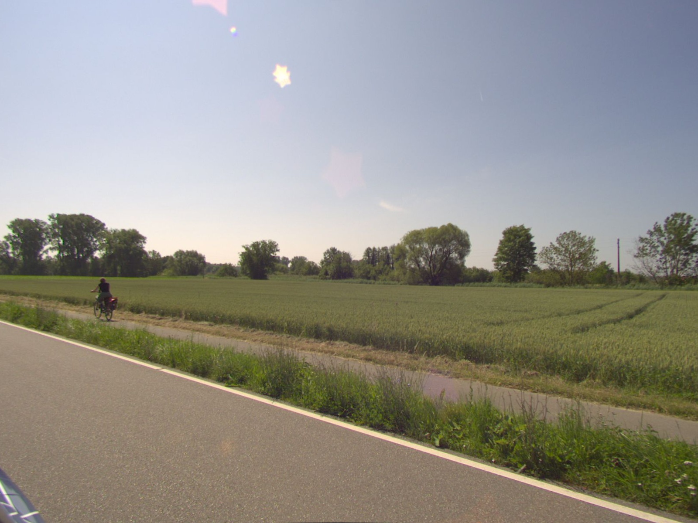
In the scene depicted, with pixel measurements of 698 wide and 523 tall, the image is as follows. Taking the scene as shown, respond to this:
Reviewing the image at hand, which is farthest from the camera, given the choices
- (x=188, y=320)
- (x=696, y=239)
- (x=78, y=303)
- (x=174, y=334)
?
(x=696, y=239)

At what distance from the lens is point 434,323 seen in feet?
42.4

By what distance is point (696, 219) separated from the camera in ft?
244

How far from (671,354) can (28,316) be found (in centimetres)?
1589

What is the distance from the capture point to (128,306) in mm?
20444

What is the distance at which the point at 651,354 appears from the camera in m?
7.81

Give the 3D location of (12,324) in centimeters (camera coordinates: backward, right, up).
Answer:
(-1331, -1047, -192)

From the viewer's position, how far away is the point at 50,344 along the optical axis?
9544 millimetres

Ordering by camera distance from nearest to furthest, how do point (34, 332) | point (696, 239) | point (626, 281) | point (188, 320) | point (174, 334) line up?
point (34, 332) → point (174, 334) → point (188, 320) → point (696, 239) → point (626, 281)

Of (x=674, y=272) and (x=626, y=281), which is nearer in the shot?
(x=674, y=272)

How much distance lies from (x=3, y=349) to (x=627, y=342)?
13.1 metres

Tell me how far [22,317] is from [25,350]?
6462 mm

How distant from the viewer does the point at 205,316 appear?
15965 millimetres

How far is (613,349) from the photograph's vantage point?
8630 millimetres

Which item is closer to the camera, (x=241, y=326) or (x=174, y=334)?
(x=174, y=334)

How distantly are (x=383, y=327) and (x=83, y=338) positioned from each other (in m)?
7.25

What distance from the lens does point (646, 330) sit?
13.4 metres

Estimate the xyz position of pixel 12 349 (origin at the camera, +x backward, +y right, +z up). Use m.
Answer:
(-8.51, -6.70, -1.71)

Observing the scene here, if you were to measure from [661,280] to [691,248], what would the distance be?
22.7 ft

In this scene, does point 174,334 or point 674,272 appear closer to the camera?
point 174,334

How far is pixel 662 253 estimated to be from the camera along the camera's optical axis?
7985 centimetres

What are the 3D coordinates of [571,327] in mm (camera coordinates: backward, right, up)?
(-13325, 6726, -1931)

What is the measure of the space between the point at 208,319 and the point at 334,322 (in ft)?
18.8
